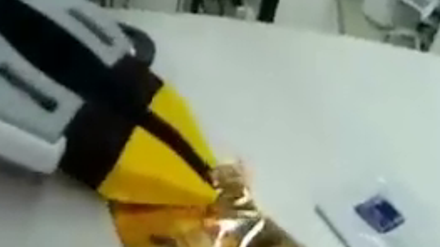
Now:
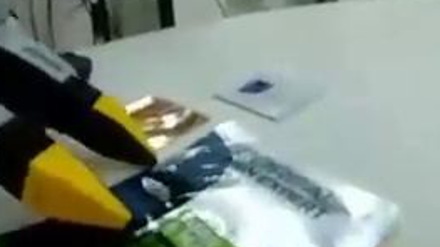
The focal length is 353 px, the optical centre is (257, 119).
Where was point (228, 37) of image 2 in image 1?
[348, 77]
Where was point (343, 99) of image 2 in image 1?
out of view
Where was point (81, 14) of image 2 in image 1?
out of view
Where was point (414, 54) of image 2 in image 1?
out of view
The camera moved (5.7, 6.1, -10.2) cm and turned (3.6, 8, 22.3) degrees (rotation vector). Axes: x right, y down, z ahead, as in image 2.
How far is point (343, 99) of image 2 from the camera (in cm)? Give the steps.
In image 1: out of view, so can't triangulate
Estimated depth ≈ 25.7 cm
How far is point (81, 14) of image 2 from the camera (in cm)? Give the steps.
In image 1: out of view, so can't triangulate
Estimated depth ≈ 152.6 cm
